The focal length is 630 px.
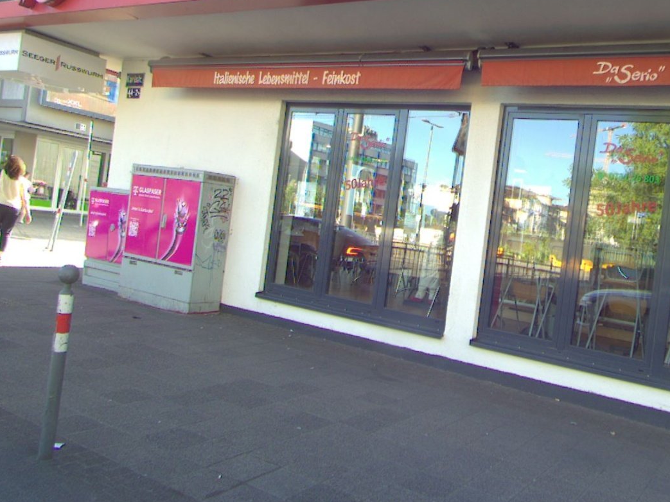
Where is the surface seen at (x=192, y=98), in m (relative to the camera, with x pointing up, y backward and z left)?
(2.03, -9.15, 1.92)

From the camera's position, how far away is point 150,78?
383 inches

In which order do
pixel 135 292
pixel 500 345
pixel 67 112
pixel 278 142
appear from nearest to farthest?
pixel 500 345
pixel 278 142
pixel 135 292
pixel 67 112

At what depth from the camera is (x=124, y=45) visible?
9.07 metres

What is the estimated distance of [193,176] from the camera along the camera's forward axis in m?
8.21

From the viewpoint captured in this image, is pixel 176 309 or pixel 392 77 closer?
pixel 392 77

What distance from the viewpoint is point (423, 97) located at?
6.80 metres

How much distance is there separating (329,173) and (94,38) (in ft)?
12.6

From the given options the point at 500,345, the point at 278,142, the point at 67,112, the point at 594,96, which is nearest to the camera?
the point at 594,96

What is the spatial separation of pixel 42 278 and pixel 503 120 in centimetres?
742

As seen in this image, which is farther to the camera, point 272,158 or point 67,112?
point 67,112

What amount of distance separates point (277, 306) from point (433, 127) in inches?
310

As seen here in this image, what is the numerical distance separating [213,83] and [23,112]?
21345 mm

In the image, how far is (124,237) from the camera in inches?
367

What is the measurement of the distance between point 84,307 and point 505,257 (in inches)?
199

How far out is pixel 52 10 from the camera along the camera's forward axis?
8167mm

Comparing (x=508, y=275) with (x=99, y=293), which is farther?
(x=99, y=293)

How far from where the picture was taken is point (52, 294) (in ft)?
29.3

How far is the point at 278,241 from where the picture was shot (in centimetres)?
813

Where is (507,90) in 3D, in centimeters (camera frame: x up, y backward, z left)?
(156, -616, -174)

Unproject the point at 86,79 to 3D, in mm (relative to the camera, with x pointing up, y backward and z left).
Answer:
(2415, -9923, 3551)

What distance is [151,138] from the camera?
31.6 feet

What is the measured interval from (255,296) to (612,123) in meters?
4.76
